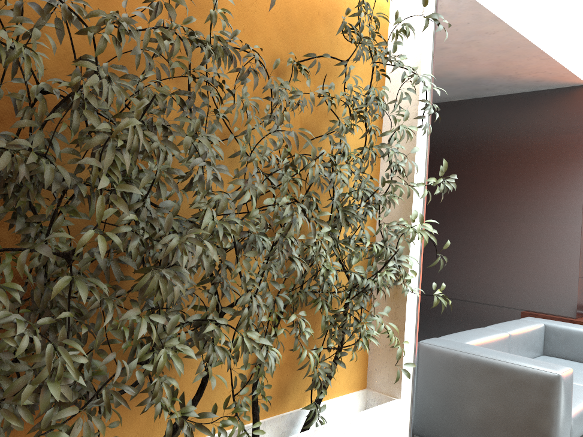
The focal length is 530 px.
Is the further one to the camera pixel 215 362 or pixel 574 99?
pixel 574 99

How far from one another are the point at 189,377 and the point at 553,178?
4737 mm

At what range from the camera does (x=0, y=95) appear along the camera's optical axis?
63.9 inches

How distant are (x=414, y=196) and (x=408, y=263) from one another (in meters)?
0.40

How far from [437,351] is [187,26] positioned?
2.53 m

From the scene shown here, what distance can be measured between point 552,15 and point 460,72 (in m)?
0.94

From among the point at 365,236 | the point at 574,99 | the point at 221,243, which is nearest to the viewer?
the point at 221,243

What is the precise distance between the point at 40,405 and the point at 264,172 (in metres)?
1.54

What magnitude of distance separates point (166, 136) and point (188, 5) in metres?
0.78

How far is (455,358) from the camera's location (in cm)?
342

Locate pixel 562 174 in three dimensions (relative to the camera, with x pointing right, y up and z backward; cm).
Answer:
(284, 46, -559)

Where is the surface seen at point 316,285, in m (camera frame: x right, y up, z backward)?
(0.12, -0.33, -2.62)

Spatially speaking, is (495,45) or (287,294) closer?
(287,294)

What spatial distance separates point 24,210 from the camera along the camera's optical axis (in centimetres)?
167

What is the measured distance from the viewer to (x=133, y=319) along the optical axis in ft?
5.97

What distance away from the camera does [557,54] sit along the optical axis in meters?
4.79

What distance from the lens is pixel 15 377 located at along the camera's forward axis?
184 centimetres

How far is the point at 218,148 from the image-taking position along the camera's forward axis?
2.12 m

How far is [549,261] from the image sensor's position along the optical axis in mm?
5642

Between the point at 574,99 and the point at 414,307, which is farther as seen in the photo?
the point at 574,99

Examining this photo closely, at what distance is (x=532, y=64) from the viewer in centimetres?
493

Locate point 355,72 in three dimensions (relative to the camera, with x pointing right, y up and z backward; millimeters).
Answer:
(377, 858, -3129)

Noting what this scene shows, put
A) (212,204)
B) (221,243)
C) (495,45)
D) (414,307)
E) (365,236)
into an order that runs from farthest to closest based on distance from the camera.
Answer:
(495,45)
(414,307)
(365,236)
(212,204)
(221,243)
